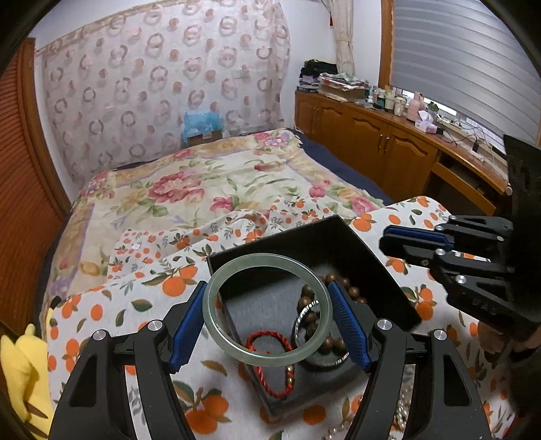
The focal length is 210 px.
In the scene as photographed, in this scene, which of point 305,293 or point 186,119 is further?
point 186,119

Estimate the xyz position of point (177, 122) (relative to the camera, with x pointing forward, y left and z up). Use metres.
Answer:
(1.546, 0.834, 0.969)

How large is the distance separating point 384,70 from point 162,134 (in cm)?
207.0

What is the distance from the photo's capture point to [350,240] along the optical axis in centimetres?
18.2

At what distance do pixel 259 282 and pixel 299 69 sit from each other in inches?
88.44

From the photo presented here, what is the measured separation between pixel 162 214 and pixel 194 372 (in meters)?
0.70

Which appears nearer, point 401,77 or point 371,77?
point 401,77

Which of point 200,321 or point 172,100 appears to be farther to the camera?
point 172,100

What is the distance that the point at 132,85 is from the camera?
1111 millimetres

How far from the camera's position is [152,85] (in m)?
1.21

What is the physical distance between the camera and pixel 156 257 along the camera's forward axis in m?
0.55

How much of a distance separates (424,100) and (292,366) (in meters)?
1.83

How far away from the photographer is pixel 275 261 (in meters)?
0.13

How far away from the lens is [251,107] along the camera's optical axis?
1719 mm

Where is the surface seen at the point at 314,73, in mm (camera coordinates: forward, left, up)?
(1518, -415, 1473)

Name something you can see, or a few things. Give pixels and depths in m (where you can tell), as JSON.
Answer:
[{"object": "orange-print cloth", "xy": [141, 305], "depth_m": 0.180}, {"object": "black open box", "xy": [355, 237], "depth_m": 0.176}, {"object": "red cord bracelet", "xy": [271, 338]}, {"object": "pale green jade bangle", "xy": [216, 324]}, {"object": "silver bangle", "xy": [299, 321]}, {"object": "pearl string", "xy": [402, 406]}]

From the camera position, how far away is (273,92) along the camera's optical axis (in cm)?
168.5

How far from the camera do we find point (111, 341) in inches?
2.30
